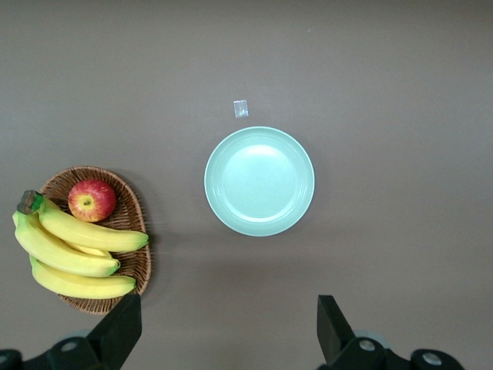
Question: Tell me how to nudge the arm so it's aiming right at the mint-green plate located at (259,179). Answer in metres.
Answer: 0.029 metres right and 0.045 metres up

Question: How far must the arm move sideways so the gripper is aligned with the red apple (metres)?
Answer: 0.250 metres left

Question: Along the approach vector, what's the offset from the TCP to the wicker basket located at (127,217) (metres)?
Answer: about 0.383 metres

Question: Find the left/right offset of the wicker basket relative to the tips of the gripper. Answer in metres.
Answer: 0.214 metres left

